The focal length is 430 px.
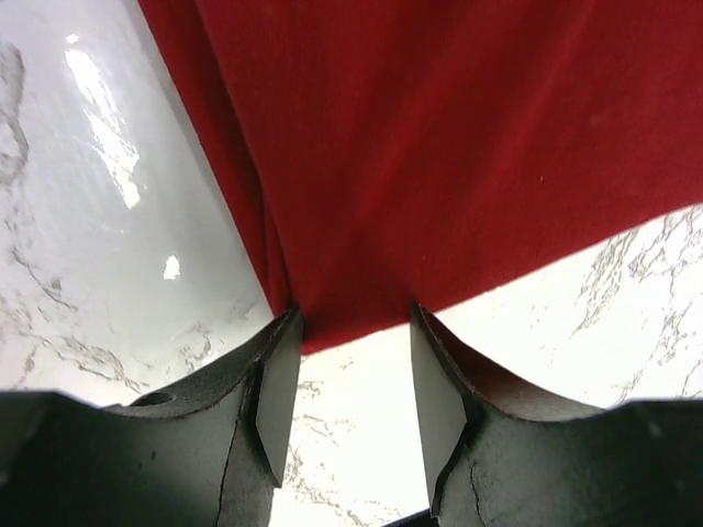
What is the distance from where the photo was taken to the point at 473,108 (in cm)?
13.2

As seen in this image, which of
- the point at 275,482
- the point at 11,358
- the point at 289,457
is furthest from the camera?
the point at 289,457

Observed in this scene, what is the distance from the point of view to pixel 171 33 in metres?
0.101

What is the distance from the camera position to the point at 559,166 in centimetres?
15.1

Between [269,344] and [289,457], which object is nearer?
[269,344]

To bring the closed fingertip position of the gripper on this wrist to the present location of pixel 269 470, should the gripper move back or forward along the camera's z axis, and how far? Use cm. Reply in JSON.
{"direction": "back", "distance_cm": 5.1}

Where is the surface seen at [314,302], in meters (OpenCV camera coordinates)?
(-0.015, 0.013, 0.149)

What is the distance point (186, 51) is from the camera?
0.342 feet

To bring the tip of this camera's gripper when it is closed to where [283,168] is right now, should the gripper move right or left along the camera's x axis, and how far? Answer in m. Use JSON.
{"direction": "left", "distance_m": 0.020}

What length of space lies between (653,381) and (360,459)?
0.184 m

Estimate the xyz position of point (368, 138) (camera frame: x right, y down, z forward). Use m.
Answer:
(0.003, -0.037, 0.127)

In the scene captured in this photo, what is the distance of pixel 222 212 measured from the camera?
0.129m

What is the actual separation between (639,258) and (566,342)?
2.02 inches

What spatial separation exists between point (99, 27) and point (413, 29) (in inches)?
3.06

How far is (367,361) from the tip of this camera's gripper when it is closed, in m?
0.036

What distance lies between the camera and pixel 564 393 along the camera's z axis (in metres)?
0.233

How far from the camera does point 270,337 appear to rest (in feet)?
0.366

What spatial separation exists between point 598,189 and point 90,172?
168mm

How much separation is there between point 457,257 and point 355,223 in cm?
4.2

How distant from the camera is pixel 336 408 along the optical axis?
7.33 inches

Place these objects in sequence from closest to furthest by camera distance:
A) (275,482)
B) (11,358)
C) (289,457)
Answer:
(275,482)
(11,358)
(289,457)

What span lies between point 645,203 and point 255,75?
0.158m

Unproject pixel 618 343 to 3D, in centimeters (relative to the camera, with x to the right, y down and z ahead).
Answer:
(13.8, 4.1, 22.5)

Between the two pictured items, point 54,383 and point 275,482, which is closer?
point 275,482

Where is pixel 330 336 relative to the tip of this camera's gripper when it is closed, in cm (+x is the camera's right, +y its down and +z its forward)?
(-0.9, 0.8, 1.1)

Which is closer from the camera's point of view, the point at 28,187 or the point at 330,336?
the point at 28,187

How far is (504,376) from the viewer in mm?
87
